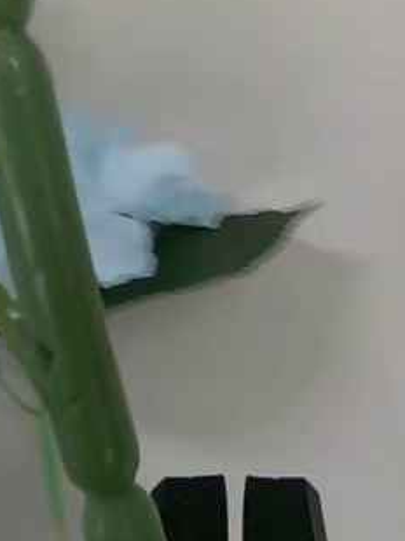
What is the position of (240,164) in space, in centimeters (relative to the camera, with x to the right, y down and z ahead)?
(1.6, -4.5, 28.6)

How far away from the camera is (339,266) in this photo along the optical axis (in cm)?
27.0

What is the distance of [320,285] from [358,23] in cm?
10.9

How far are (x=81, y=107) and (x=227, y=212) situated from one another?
8.9 centimetres

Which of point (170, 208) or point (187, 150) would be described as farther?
point (187, 150)

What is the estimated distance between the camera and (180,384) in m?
0.291

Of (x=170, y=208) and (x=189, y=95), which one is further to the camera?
(x=189, y=95)

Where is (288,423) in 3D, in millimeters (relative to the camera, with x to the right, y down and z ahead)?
(33, 57, 275)

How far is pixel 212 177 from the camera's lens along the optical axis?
29.0 centimetres

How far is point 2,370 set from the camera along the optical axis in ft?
1.044

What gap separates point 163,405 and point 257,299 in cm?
5.9

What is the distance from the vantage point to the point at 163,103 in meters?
0.300

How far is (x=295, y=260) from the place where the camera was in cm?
27.7

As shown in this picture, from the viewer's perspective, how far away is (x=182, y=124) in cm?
29.7

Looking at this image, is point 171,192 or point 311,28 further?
point 311,28

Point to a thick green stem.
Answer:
[21, 175]

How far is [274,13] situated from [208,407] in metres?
0.167

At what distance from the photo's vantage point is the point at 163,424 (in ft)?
0.959
